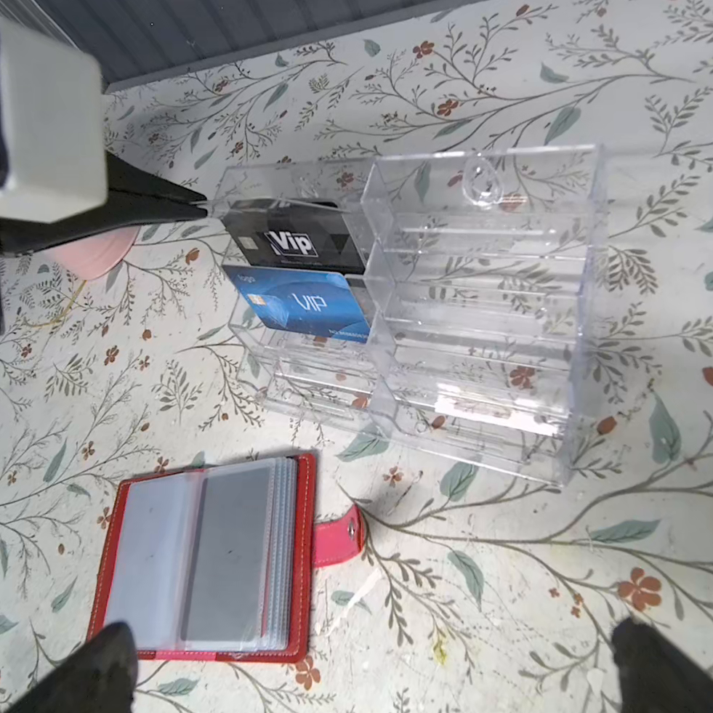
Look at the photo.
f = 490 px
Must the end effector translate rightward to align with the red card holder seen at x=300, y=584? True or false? false
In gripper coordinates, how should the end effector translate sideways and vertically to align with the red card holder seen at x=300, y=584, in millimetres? left: 46 mm, down: 123 mm
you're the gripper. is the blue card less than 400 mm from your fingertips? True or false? true
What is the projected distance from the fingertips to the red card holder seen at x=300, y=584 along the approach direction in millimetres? 125 mm
